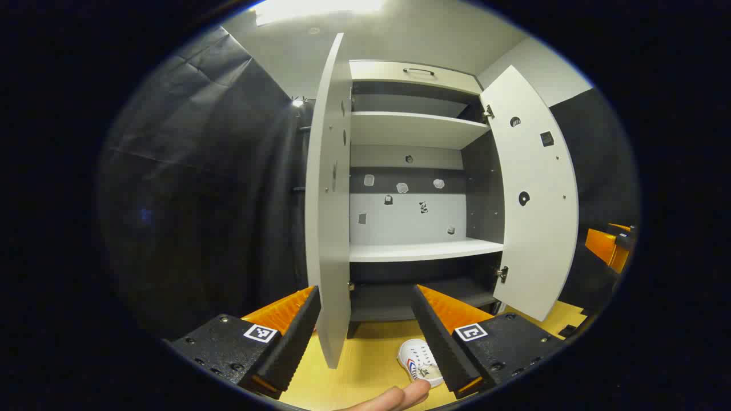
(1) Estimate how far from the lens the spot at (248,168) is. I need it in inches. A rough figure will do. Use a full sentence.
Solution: The range from the camera to the spot at (248,168) is 25 in.
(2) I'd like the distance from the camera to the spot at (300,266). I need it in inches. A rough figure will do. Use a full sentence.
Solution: The spot at (300,266) appears at a camera distance of 38 in.
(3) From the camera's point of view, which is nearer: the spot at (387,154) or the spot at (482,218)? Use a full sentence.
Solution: In this photo, of the spot at (387,154) and the spot at (482,218), the one closer to the camera is the spot at (482,218).
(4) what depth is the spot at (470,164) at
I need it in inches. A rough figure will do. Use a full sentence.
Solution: In this image, the depth of the spot at (470,164) is roughly 25 in.
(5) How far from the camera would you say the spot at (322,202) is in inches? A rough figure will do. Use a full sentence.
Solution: The distance from the camera to the spot at (322,202) is 8 in.
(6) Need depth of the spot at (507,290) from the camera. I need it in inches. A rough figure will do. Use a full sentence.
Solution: The image puts the spot at (507,290) at a depth of 14 in.
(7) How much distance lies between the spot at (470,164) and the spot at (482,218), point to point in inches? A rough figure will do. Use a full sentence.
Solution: The spot at (470,164) and the spot at (482,218) are 10 in apart.
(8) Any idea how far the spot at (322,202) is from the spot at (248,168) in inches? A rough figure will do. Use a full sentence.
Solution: The real-world distance between the spot at (322,202) and the spot at (248,168) is approximately 26 in.
